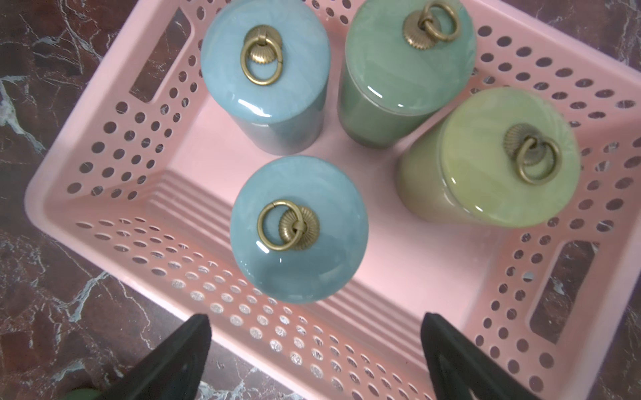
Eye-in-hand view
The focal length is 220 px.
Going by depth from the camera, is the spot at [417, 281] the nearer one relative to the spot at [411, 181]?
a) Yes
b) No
b

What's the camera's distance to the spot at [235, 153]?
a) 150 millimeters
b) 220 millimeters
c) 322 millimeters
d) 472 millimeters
b

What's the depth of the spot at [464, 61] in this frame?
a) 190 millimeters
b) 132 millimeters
b

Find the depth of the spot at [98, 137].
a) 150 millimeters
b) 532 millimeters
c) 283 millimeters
a

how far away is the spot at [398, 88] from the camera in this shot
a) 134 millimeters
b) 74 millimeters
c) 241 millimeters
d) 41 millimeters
a

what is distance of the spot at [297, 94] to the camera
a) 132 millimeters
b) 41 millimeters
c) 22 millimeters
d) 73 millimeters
a

